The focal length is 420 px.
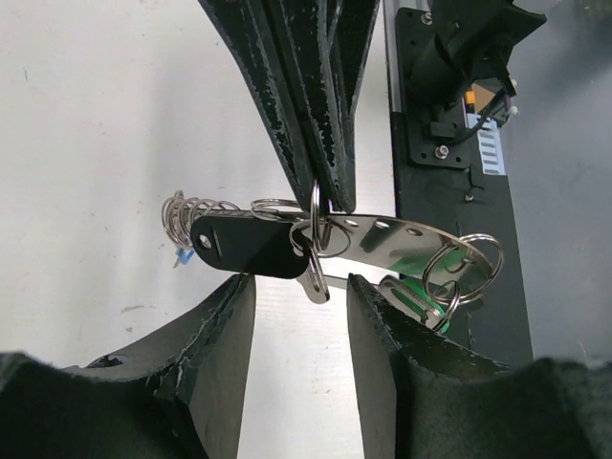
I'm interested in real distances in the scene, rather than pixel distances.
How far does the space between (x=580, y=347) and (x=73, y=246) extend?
483mm

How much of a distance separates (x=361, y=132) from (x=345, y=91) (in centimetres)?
32.3

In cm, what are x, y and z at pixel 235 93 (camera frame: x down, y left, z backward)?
(-13.3, 6.9, -40.5)

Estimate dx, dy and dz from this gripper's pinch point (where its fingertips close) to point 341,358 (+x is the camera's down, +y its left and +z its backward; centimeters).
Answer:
(9.1, -3.3, -20.8)

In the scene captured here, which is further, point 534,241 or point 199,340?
point 534,241

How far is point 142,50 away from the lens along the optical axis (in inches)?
15.60

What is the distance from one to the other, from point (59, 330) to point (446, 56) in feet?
1.331

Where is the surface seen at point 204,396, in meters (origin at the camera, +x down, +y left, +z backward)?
(0.031, 0.019, -0.077)

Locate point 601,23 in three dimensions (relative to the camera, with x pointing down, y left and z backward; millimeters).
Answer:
(-277, -397, -556)

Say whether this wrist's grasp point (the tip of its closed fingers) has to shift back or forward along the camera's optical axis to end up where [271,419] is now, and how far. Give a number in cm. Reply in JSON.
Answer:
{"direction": "forward", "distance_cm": 18.2}

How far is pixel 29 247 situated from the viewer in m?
0.327

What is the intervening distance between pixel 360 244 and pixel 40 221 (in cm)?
31.0

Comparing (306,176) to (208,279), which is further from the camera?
(208,279)

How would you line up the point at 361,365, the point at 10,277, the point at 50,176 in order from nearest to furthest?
the point at 361,365, the point at 10,277, the point at 50,176

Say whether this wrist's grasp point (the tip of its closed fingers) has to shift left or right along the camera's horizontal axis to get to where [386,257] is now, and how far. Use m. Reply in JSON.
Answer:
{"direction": "right", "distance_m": 0.028}

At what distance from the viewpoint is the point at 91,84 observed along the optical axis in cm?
37.5

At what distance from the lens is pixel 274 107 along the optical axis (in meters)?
0.094

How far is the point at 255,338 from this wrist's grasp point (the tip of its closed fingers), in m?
0.213

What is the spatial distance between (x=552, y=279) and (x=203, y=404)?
444 mm

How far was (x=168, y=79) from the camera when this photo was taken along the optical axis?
393mm

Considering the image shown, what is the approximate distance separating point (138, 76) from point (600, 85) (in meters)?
0.548

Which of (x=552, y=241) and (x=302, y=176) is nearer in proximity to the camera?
(x=302, y=176)

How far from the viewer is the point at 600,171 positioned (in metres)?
0.483

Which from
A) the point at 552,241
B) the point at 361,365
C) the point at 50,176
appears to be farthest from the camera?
the point at 552,241

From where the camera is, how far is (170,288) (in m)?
0.342

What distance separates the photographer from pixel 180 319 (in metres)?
0.098

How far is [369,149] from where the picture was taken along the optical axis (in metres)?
0.420
